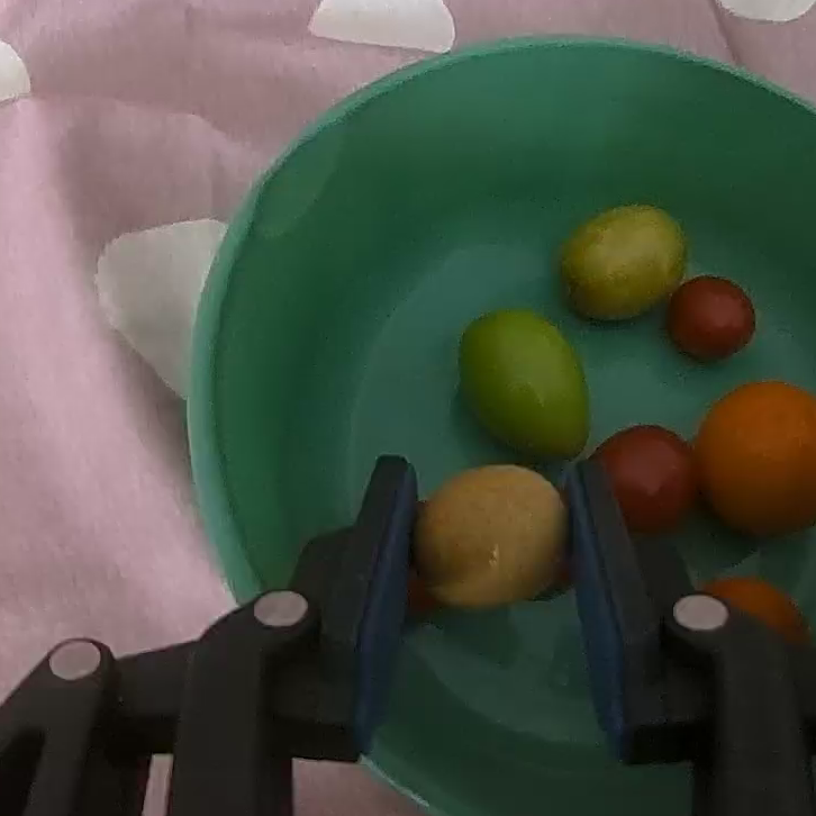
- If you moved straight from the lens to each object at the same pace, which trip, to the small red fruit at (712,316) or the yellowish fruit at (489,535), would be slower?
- The small red fruit.
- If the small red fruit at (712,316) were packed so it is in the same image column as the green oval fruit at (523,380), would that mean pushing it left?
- Yes.
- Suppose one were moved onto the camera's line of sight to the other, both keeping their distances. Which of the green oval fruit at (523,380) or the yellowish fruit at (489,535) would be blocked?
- The green oval fruit.
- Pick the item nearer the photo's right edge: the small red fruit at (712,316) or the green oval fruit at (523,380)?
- The small red fruit.
